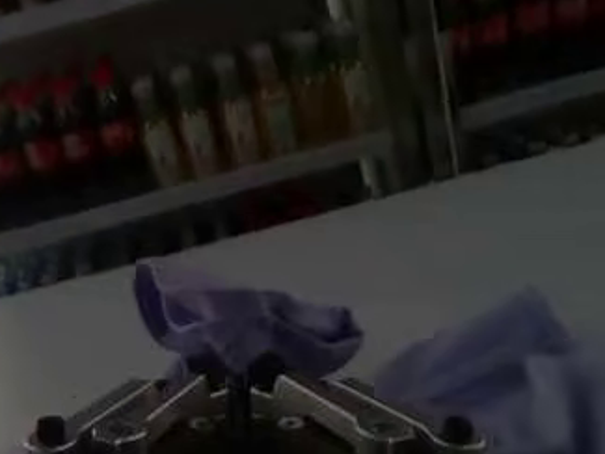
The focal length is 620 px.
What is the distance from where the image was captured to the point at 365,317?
16.30 inches

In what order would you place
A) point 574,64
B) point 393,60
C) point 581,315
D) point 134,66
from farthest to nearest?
1. point 134,66
2. point 574,64
3. point 393,60
4. point 581,315

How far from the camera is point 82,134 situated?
103.3 centimetres

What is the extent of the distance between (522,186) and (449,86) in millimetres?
511

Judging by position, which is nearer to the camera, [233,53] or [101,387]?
[101,387]

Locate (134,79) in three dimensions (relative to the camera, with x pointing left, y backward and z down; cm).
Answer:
(32.0, -113.4, -28.3)

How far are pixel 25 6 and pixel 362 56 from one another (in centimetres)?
59.3

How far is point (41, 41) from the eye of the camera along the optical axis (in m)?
1.280

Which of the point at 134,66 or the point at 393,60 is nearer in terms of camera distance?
the point at 393,60

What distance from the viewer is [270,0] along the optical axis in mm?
1378

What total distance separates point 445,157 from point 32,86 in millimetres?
753

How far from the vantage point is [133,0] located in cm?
98.9

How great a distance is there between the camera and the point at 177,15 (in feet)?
4.380

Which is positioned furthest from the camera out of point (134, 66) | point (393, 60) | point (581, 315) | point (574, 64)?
point (134, 66)

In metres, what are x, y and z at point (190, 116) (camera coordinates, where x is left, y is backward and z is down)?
(0.199, -1.066, -0.196)

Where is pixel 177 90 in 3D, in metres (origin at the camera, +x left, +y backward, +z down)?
(0.222, -1.064, -0.242)

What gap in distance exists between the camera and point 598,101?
4.800 feet

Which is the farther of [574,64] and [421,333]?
[574,64]

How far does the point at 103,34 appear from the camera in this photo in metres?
1.309

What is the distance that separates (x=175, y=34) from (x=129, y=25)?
0.347ft

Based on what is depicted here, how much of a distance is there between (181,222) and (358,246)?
2.904 feet

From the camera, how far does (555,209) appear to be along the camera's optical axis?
50.8 cm

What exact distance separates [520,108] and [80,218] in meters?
0.807
